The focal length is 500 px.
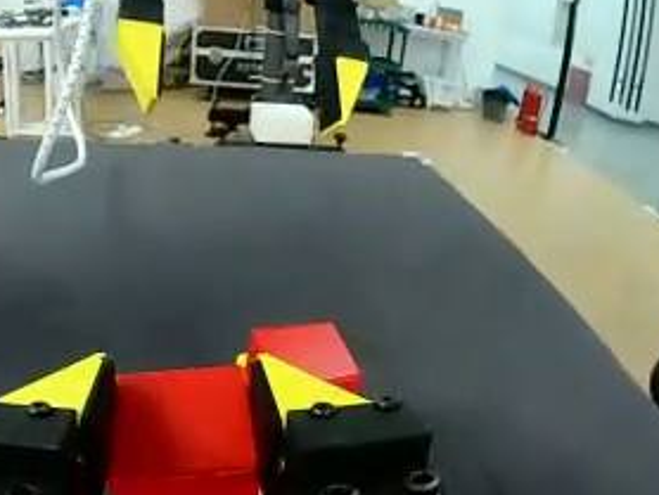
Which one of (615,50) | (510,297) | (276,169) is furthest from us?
(615,50)

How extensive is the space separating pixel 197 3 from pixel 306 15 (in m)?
0.900

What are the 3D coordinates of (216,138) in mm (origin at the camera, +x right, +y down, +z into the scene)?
(-668, -654, 2900)

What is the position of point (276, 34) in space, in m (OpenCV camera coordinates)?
(-0.240, -1.077, 2.376)

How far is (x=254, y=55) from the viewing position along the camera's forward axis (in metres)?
3.446

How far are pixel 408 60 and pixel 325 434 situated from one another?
15.903ft

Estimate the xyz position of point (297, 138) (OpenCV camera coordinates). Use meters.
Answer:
(-0.160, -0.565, 2.571)

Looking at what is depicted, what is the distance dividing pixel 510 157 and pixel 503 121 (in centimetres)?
116.8

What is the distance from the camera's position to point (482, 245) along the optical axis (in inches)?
20.55

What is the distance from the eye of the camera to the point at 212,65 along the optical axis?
138.17 inches

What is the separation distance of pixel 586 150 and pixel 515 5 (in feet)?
5.460

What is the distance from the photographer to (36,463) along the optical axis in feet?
0.193

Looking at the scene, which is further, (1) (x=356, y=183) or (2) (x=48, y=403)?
(1) (x=356, y=183)

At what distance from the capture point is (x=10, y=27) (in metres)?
1.738

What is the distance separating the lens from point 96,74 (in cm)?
351.4

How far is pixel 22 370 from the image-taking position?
26.0 centimetres

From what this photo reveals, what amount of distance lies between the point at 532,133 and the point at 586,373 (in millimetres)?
4409

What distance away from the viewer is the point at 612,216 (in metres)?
2.872

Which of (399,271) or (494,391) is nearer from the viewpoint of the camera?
(494,391)

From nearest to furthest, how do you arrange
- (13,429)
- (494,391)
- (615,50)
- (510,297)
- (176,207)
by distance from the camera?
(13,429)
(494,391)
(510,297)
(176,207)
(615,50)

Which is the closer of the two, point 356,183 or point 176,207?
point 176,207

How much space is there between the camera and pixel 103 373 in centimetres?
9.1

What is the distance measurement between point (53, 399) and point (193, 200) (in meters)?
0.446
